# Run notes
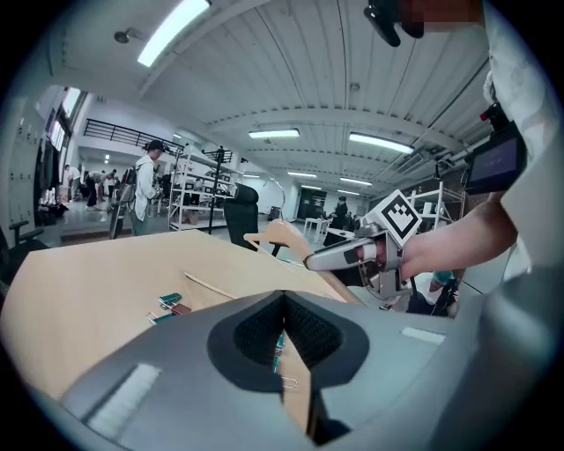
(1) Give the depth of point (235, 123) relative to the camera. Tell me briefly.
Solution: Roughly 8ft.
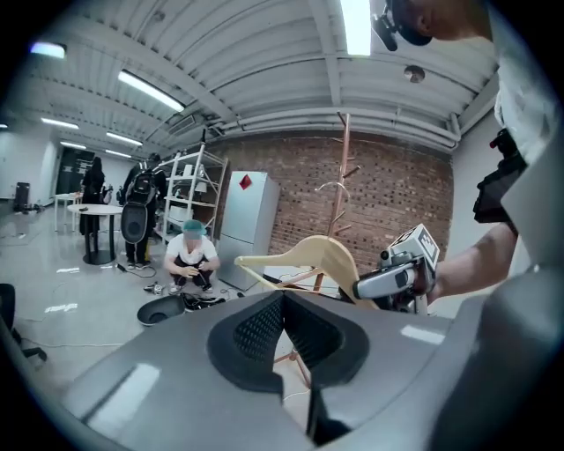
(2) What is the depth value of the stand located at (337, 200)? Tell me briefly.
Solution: Around 2ft.
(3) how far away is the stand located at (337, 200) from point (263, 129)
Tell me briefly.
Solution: Around 7ft, point to point.
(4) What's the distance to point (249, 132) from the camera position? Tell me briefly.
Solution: Close to 8ft.
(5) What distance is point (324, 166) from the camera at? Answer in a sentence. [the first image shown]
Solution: I'd say 14ft.
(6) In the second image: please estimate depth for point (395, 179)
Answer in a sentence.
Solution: It's 5ft away.
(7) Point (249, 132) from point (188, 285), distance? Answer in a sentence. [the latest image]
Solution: That's roughly 9ft.
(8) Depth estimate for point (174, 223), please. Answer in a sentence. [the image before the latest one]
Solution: It's roughly 9ft from the lens.
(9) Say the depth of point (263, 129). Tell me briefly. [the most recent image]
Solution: Somewhere near 6ft.
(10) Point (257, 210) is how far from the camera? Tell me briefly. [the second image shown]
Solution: About 5ft from the camera.
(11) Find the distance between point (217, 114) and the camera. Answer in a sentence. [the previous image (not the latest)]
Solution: It's about 8ft away.
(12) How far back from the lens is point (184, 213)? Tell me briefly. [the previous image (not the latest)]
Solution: 9ft.
